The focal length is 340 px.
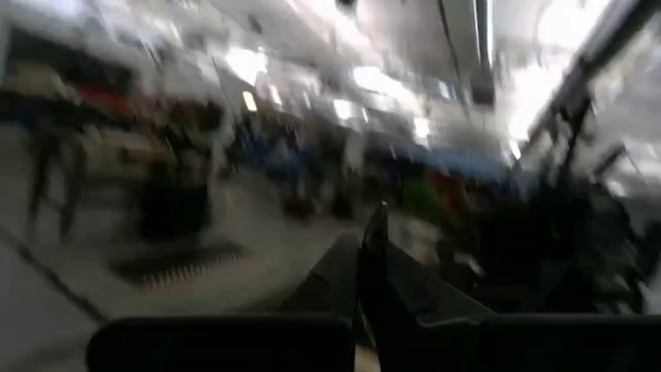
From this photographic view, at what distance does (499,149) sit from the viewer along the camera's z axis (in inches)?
182.05

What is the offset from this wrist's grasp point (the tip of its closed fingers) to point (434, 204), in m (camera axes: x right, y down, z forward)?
(0.588, 0.072, 1.861)

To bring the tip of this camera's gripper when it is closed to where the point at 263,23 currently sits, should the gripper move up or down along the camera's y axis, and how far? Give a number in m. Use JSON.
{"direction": "up", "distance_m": 2.074}

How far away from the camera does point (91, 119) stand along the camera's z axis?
144.16 inches

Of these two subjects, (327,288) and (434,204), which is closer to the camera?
(327,288)

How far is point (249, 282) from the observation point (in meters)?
3.040

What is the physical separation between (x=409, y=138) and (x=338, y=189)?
1.365 m

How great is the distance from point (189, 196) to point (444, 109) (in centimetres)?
354.9

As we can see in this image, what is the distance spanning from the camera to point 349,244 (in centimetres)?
9.2

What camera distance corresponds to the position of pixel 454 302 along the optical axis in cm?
6.2

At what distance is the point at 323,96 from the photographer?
4.947 metres

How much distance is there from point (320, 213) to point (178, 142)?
7.767ft

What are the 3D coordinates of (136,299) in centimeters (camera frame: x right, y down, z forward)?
(-139.5, 78.7, 235.8)

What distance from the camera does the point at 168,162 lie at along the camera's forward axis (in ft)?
12.435

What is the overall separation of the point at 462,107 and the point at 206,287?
3971 millimetres

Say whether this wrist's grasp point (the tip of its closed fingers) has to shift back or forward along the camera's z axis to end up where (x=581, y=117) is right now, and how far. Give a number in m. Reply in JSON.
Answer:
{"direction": "forward", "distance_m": 1.395}

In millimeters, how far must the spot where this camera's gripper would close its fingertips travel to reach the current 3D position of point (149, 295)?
2818

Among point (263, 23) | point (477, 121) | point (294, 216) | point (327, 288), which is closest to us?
point (327, 288)

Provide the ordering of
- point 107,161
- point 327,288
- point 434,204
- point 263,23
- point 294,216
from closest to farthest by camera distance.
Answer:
point 327,288, point 434,204, point 107,161, point 263,23, point 294,216

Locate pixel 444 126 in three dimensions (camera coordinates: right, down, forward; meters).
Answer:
(1.591, -0.882, 4.747)

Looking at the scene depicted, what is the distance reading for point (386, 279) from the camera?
74 mm

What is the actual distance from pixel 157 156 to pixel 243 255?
4.879 ft

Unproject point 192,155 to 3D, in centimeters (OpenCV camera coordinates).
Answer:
(-177.8, -41.9, 422.7)

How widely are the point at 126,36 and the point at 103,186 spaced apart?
178.3cm

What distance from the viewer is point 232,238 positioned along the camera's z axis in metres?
4.007

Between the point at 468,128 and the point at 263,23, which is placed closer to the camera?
the point at 263,23

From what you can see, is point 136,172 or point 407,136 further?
point 407,136
